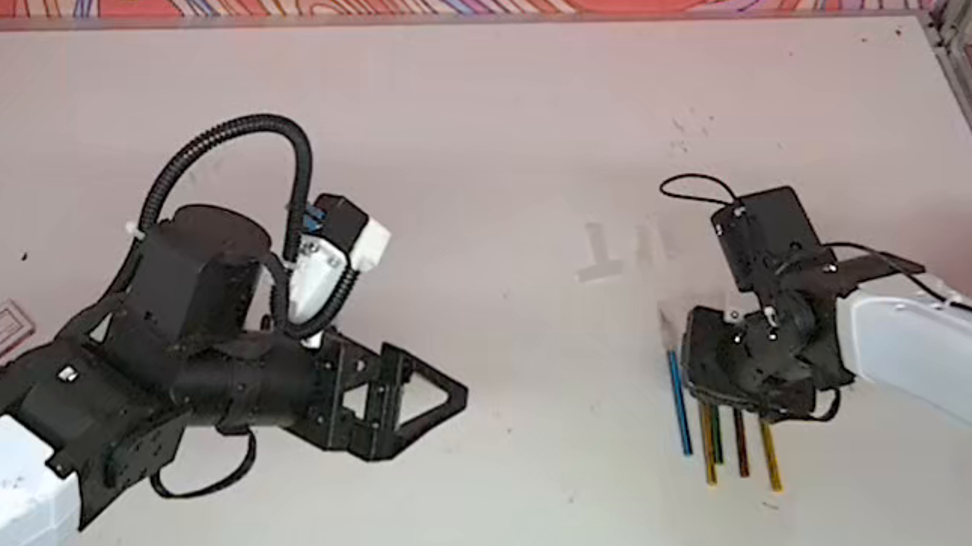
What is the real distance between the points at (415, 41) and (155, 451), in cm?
75.0
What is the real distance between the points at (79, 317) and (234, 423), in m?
0.110
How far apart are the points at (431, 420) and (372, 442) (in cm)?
5.1
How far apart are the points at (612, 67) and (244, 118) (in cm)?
70.5
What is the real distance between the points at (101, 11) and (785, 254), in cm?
80.4
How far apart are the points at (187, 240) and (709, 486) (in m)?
0.537
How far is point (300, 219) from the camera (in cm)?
65.9
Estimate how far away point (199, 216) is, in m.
0.615
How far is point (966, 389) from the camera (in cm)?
57.5
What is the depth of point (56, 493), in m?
0.511
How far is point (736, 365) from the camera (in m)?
0.820
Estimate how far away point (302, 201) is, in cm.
65.7
